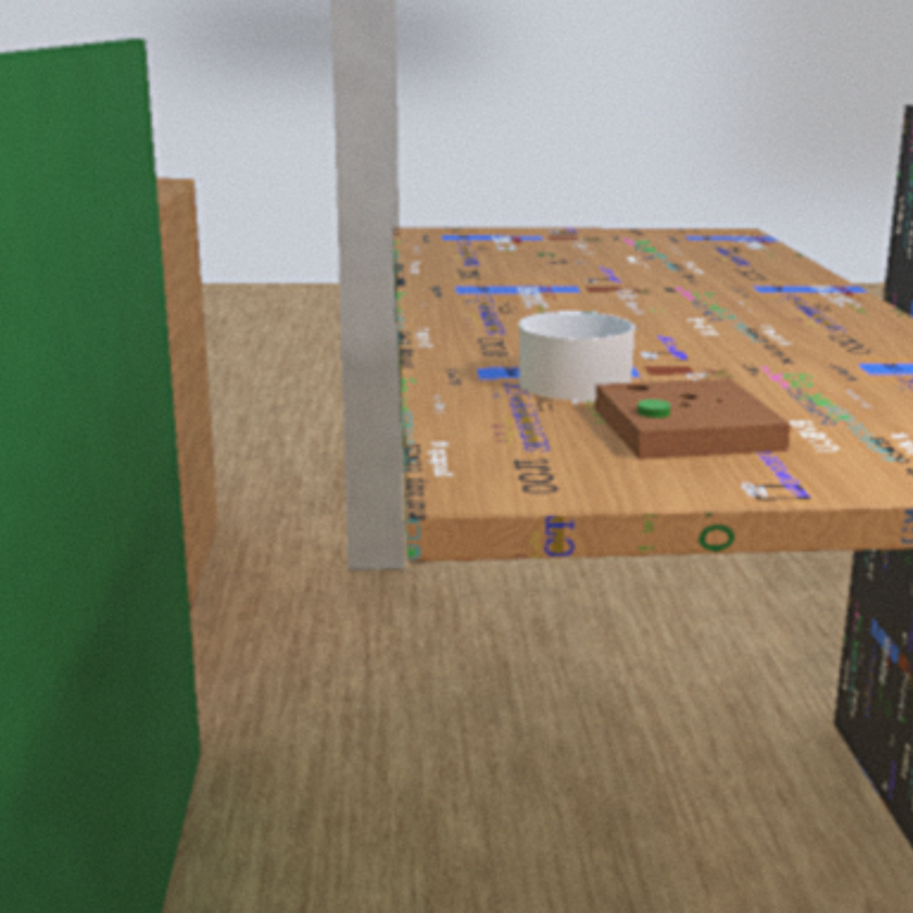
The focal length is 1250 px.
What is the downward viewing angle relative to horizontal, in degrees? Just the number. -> 19
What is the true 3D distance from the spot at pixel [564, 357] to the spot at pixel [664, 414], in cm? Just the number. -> 12.5
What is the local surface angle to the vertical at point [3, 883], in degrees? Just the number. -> 0
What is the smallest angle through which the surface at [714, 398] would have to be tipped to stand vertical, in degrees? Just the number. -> 90
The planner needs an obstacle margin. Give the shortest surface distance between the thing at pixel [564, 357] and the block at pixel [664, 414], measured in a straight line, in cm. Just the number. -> 2.6
